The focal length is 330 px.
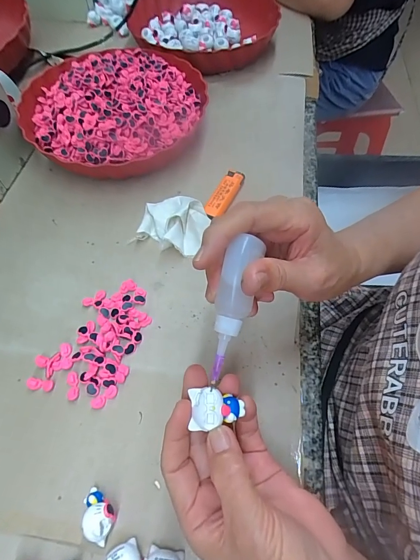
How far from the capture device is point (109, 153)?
393mm

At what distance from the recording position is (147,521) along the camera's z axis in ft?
0.819

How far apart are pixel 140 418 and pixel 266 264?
181 millimetres

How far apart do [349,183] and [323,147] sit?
83.5cm

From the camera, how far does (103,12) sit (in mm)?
630

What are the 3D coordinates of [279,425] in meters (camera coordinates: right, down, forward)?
(0.058, 0.122, 0.277)

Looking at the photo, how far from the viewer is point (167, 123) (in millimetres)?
414

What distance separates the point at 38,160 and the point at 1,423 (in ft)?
1.088

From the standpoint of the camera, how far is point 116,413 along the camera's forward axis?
285 millimetres

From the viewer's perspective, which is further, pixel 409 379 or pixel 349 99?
pixel 349 99

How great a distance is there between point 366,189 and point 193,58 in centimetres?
45.3

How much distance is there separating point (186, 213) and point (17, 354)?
8.49 inches

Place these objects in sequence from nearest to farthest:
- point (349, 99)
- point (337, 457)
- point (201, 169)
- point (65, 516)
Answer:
point (65, 516) < point (337, 457) < point (201, 169) < point (349, 99)

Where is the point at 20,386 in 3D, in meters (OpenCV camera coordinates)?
(-0.170, 0.095, 0.298)

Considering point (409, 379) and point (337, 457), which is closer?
point (409, 379)

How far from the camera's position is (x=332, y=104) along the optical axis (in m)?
0.868

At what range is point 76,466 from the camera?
0.267 meters

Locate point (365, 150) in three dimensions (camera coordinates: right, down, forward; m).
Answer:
(0.518, -0.431, 1.104)

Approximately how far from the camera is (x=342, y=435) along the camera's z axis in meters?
0.281

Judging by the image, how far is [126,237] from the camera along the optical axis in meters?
0.379

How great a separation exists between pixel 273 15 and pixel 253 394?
63.3 centimetres

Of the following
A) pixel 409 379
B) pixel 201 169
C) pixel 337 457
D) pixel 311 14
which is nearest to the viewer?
pixel 409 379

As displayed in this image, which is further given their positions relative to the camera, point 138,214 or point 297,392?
point 138,214
